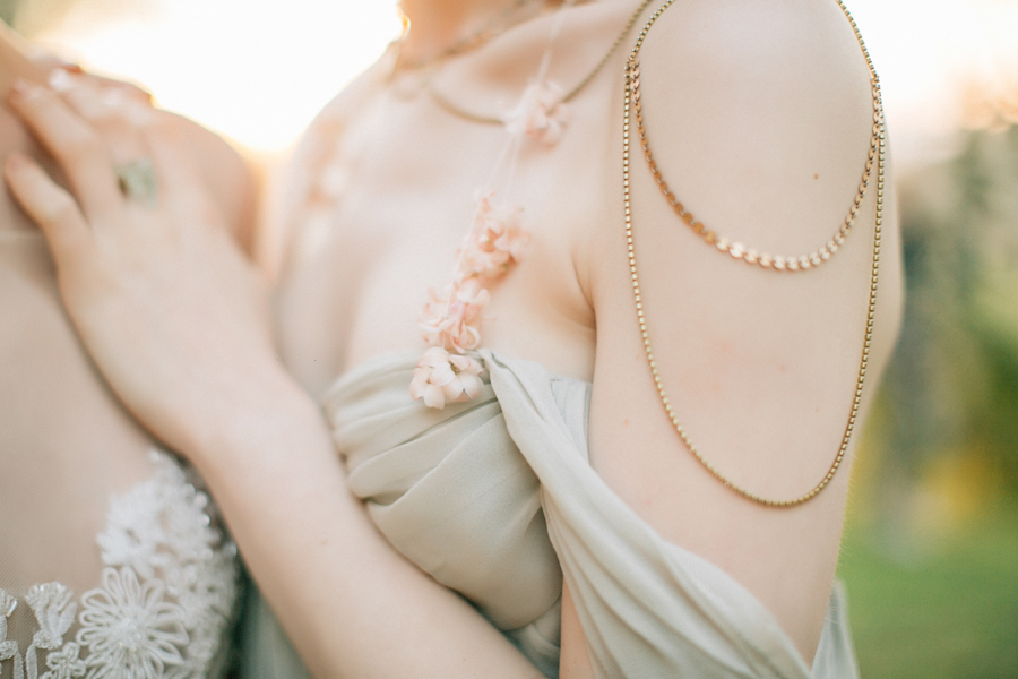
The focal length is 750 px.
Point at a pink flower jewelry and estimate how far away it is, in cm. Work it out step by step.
Pixel: (466, 307)
Edges: (430, 406), (502, 207)
Apparent size = √((502 - 430)² + (406 - 207)²) = 212 px
Real size ≈ 7.3 cm
Distance = focal length · real size / apparent size = 750 · 7.3 / 212 = 25.8 cm
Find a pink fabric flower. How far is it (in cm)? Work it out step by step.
Pixel: (493, 240)
Edges: (482, 276), (506, 207)
Apparent size = √((506 - 482)² + (276 - 207)²) = 73 px
Real size ≈ 2.6 cm
Distance = focal length · real size / apparent size = 750 · 2.6 / 73 = 26.7 cm
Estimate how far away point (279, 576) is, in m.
0.263
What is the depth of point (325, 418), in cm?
29.9
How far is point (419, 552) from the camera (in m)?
0.252
